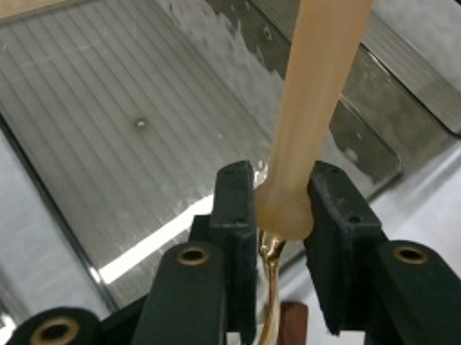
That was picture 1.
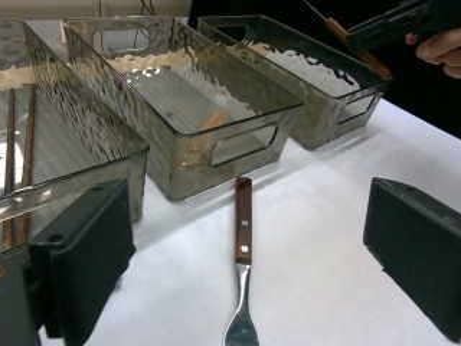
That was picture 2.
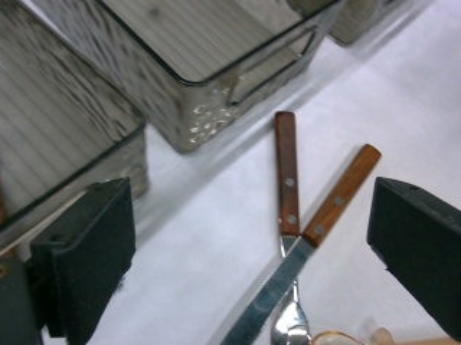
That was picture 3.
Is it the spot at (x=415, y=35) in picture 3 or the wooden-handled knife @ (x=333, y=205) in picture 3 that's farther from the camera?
spot at (x=415, y=35) in picture 3

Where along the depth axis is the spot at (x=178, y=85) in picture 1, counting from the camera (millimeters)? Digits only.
286

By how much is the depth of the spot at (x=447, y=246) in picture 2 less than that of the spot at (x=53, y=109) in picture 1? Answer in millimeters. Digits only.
186

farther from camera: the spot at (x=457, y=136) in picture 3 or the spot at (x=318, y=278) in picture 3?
spot at (x=457, y=136) in picture 3

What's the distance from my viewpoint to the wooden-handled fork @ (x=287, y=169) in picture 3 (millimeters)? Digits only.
222

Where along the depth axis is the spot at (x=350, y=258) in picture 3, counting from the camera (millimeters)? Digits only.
212

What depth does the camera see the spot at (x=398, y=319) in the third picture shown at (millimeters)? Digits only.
200

